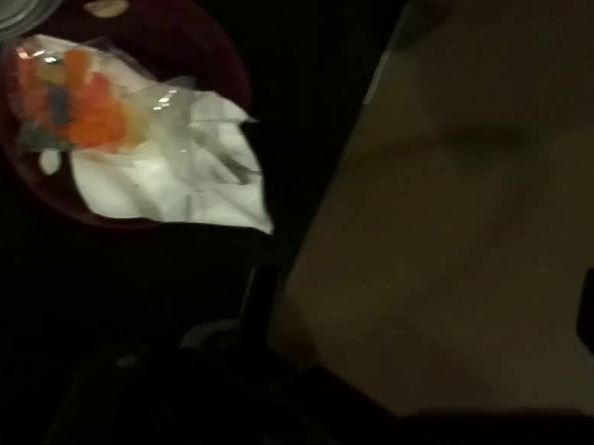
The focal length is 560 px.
Where along the depth axis is the crumpled white paper located at column 181, row 192, counting from the camera?
a. 0.86m
b. 1.74m
c. 0.42m

c

Where along the depth axis is the point at column 455, row 408, counting from the camera?
a. 0.19m
b. 0.28m
c. 0.42m
d. 0.13m

c

Where along the depth axis is the point at column 110, row 192, counting from the camera?
a. 0.24m
b. 0.43m

b

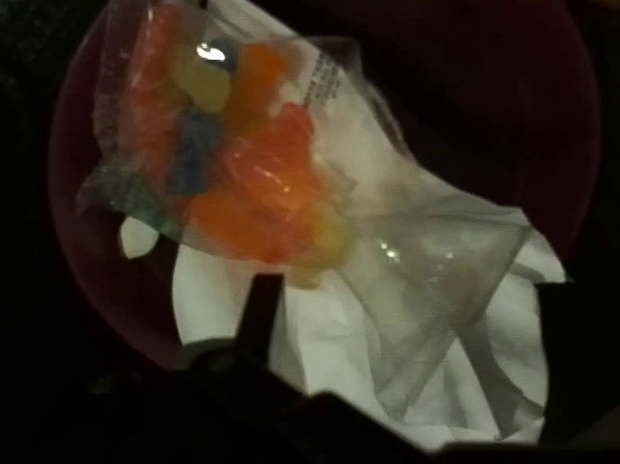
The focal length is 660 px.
Where along the depth axis is the point at column 532, row 397, counting from the camera?
a. 0.43m
b. 0.22m

b

Where along the depth axis is the point at column 137, row 109, counting from the camera?
a. 0.12m
b. 0.19m

b

Where along the depth axis is the point at column 435, row 192, counting from the camera?
a. 0.32m
b. 0.17m
c. 0.61m
d. 0.09m

b

